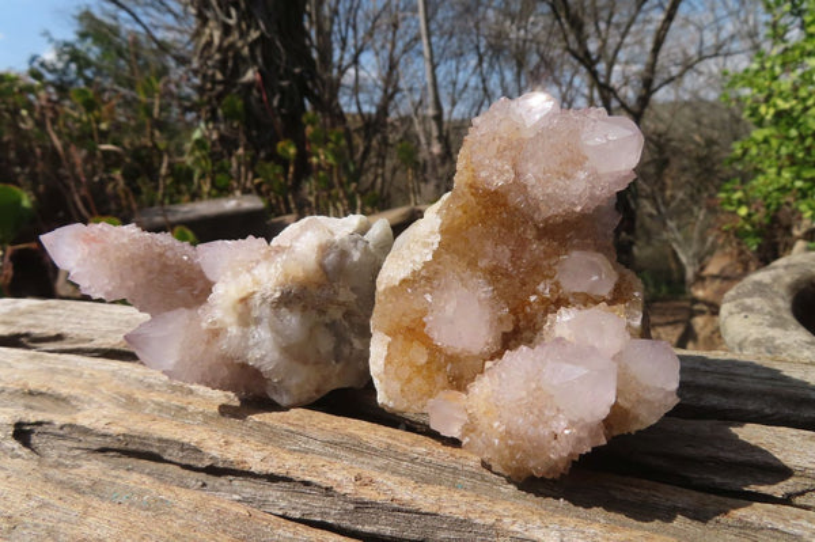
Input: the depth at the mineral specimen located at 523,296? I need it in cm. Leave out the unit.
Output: 20.4
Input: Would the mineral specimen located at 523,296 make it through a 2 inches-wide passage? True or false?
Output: false
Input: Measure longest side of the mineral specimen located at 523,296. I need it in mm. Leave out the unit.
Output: 110
